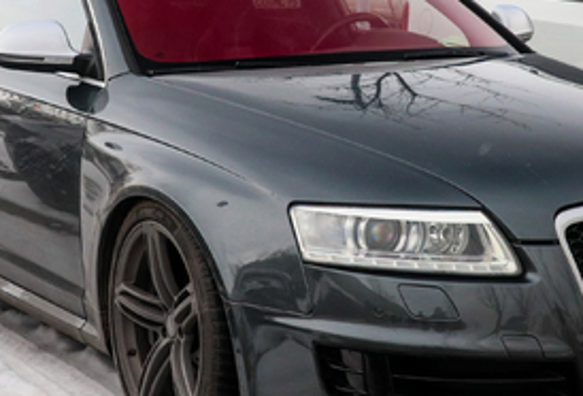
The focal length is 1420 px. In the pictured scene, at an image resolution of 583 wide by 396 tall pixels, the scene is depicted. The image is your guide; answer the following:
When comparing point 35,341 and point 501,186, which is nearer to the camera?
point 501,186

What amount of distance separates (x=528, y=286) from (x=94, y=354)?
2.19 meters

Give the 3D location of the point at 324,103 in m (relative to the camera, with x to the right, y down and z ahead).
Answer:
(0.10, -0.28, 4.15)

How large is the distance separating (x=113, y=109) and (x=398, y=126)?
965mm

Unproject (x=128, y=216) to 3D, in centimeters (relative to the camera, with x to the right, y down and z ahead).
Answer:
(-48, 5, 424)

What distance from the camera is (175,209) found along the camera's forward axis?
398cm

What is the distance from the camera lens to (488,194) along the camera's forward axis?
3619mm

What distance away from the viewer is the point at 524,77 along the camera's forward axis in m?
4.61

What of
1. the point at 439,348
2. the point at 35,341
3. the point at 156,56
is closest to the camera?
the point at 439,348

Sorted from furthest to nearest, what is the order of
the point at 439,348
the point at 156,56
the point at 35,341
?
1. the point at 35,341
2. the point at 156,56
3. the point at 439,348

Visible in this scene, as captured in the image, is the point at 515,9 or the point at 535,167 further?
the point at 515,9

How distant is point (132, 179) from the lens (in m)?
4.17

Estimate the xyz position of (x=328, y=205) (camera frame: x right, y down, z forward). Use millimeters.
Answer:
(96, 19, 3665)

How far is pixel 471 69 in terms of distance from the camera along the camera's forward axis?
15.5ft

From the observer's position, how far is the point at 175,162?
4.04 meters

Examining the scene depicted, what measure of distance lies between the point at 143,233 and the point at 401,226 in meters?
0.92

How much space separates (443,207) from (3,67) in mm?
1974

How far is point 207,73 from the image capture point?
177 inches

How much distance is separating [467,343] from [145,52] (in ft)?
5.24

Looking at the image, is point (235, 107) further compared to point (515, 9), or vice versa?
point (515, 9)

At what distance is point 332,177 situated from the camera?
3.70m

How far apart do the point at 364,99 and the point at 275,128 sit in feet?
1.24

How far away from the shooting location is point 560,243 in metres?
3.57
